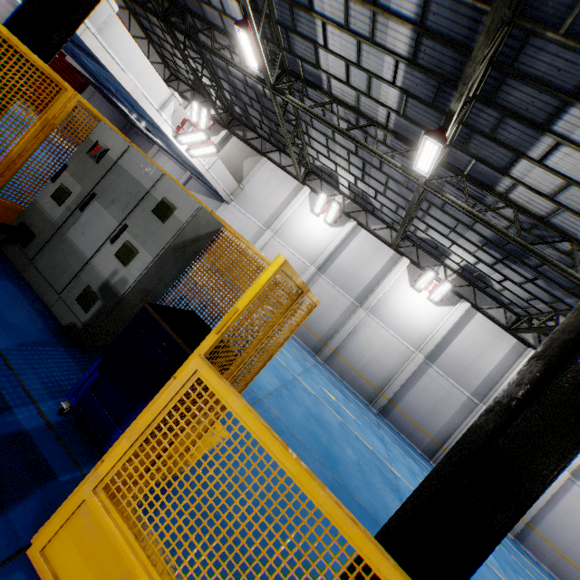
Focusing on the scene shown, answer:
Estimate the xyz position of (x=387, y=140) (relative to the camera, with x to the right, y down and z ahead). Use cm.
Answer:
(392, -600, 1166)

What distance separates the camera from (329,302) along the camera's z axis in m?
17.9

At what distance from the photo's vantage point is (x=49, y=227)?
3779 mm

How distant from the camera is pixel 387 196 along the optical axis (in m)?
15.3

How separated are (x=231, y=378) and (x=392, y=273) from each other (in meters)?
16.1

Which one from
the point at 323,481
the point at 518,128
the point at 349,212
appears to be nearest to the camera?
the point at 323,481

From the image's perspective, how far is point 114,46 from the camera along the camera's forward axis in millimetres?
10102

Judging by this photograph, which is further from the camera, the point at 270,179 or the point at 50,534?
the point at 270,179

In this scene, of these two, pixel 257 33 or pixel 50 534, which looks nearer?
pixel 50 534

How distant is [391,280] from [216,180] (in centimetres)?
1228

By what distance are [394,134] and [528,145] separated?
442 centimetres

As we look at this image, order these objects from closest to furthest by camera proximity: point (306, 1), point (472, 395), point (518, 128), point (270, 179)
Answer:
point (518, 128) → point (306, 1) → point (472, 395) → point (270, 179)

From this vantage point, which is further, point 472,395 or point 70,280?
point 472,395

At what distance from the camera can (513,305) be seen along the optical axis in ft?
50.5

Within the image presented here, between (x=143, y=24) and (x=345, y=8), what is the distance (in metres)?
19.1

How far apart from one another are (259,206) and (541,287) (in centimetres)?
1598

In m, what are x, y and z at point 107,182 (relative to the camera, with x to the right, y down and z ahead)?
(-2.33, -1.37, 3.71)

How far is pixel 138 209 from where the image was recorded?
3.53m

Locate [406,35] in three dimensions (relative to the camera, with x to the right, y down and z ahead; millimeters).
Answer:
(3073, -6708, 7652)

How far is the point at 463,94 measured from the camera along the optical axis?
6551mm

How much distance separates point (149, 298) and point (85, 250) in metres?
0.95

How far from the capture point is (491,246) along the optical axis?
491 inches

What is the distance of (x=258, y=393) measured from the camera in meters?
6.18
